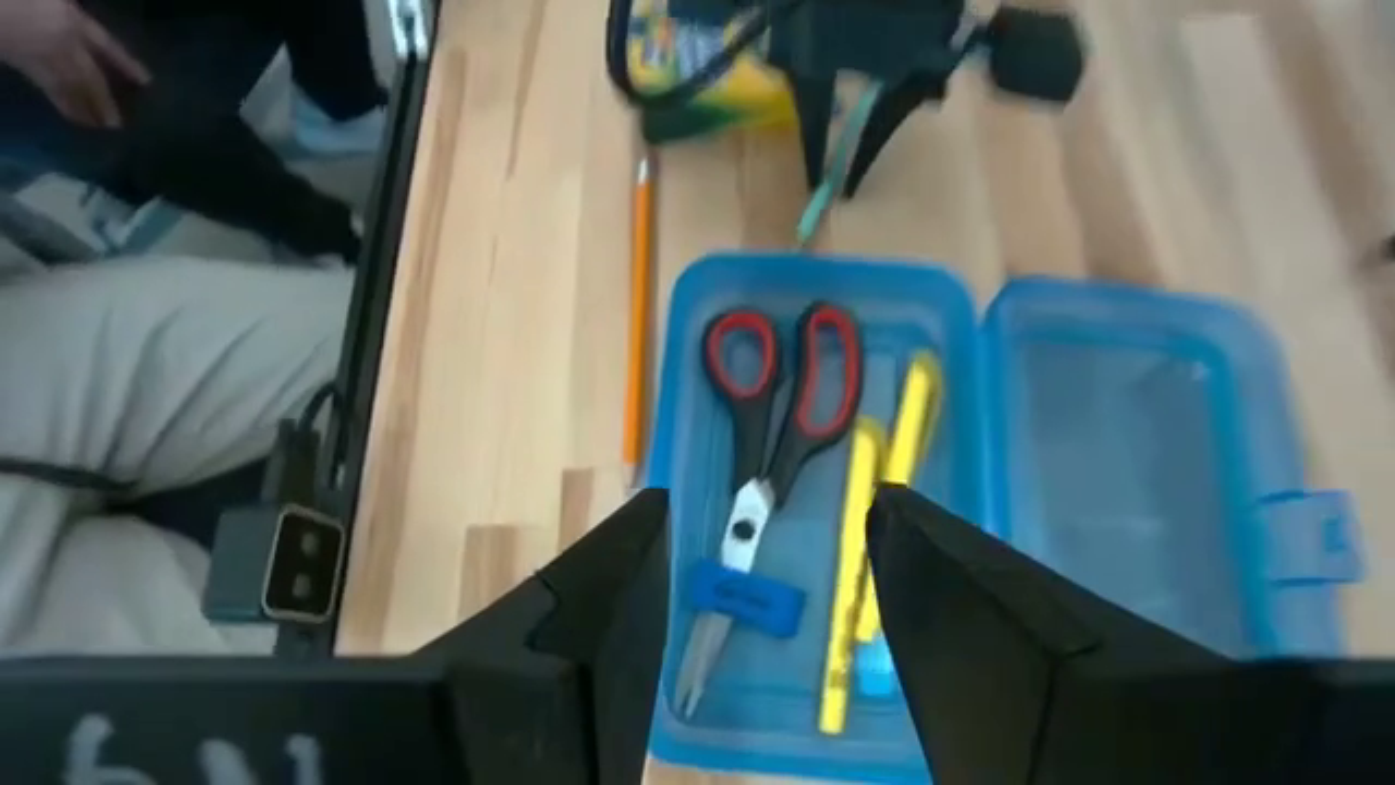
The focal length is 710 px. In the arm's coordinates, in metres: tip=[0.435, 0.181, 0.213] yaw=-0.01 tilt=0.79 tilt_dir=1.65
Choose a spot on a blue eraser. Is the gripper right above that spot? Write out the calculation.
Blue eraser: pixel (737, 600)
Going straight down, the gripper lands at: (771, 652)
Gap right in the image ≈ -0.013 m
Gap up in the image ≈ 0.020 m
Image right, in the arm's axes = (cos(yaw), sin(yaw)) = (cos(-0.01), sin(-0.01)) = (1.000, -0.010)
Image up, in the arm's axes = (-sin(yaw), cos(yaw)) = (0.010, 1.000)
Move = gap right * image right + gap up * image up = -0.013 * (1.000, -0.010) + 0.020 * (0.010, 1.000) = (-0.013, 0.020) m
Goal = tip + move = (0.435, 0.181) + (-0.013, 0.020) = (0.422, 0.201) m
Length of the move = sqrt((-0.013)^2 + 0.020^2) = 0.024 m
Lined up (within 0.02 m)? 0.024 >= 0.02, so no
